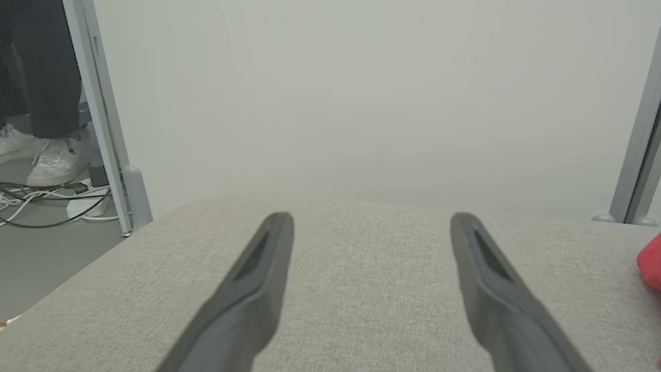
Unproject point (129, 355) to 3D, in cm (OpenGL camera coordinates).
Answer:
(-12.8, -10.9, -27.5)

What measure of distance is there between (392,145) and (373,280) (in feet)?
1.438

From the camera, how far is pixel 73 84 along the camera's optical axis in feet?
4.735

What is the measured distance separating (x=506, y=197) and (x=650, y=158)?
24.0 centimetres

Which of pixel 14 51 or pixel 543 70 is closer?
pixel 543 70

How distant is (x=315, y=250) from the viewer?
0.375m

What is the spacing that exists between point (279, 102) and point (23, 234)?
0.934m

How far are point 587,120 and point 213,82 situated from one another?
0.656 metres

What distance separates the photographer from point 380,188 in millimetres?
771

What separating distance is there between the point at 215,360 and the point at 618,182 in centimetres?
75.6

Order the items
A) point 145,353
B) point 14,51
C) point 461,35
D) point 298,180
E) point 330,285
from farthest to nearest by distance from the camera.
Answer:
point 14,51, point 298,180, point 461,35, point 330,285, point 145,353

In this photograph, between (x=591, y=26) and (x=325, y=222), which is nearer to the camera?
(x=325, y=222)

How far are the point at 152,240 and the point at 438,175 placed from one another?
1.572 ft

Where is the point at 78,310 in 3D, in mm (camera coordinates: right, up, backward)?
(-189, -94, -330)

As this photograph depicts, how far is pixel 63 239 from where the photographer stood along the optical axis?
1.196 m

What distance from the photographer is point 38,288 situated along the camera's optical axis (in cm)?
100.2

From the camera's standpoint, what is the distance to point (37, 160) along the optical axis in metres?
1.495

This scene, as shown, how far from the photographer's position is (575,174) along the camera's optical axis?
2.116ft

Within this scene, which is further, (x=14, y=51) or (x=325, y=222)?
(x=14, y=51)

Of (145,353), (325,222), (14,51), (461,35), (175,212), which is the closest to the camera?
(145,353)

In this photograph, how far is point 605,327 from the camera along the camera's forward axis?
25.3 centimetres

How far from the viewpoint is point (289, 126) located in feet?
2.563

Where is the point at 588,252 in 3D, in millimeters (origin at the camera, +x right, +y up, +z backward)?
(235, -60, -343)
